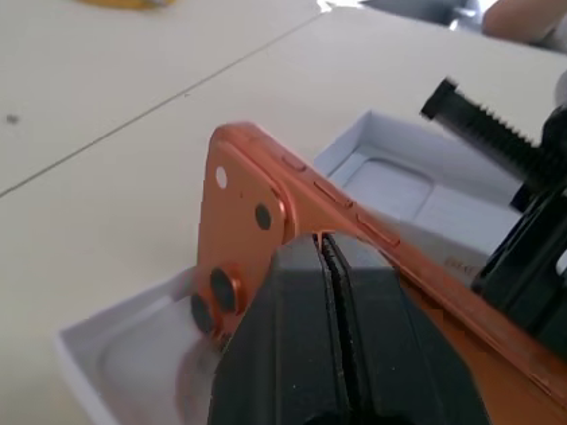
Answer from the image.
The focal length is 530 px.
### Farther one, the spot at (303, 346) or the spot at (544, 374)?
The spot at (544, 374).

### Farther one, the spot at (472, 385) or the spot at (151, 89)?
The spot at (151, 89).

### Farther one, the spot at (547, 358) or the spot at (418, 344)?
The spot at (547, 358).

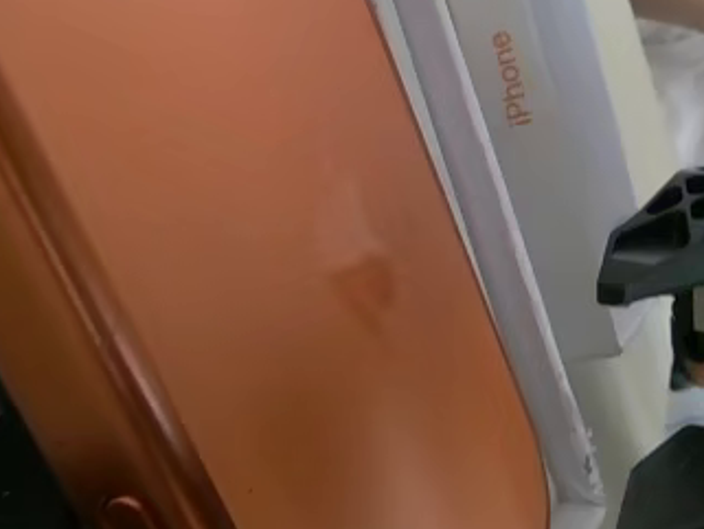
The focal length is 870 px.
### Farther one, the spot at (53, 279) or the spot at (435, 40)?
The spot at (435, 40).

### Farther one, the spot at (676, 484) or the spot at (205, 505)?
The spot at (676, 484).

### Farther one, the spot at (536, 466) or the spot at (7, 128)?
The spot at (536, 466).

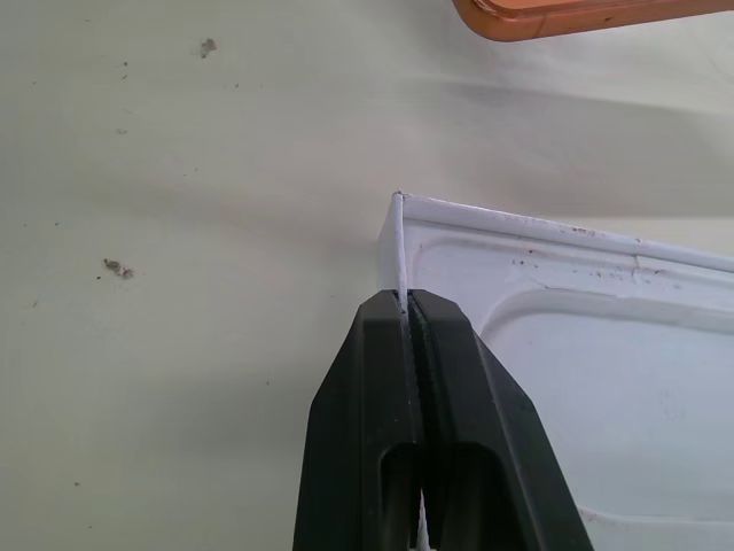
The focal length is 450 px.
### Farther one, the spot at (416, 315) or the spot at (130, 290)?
The spot at (130, 290).

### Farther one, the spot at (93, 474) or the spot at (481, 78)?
The spot at (481, 78).

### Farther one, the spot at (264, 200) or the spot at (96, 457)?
The spot at (264, 200).

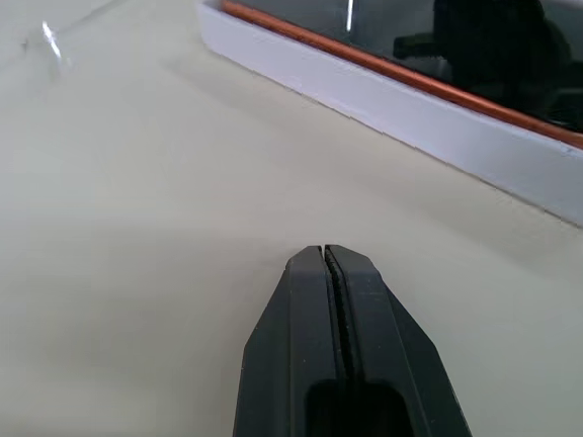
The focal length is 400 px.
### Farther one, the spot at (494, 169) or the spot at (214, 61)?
The spot at (214, 61).

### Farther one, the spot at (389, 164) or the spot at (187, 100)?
The spot at (187, 100).

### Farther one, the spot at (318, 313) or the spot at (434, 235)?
The spot at (434, 235).

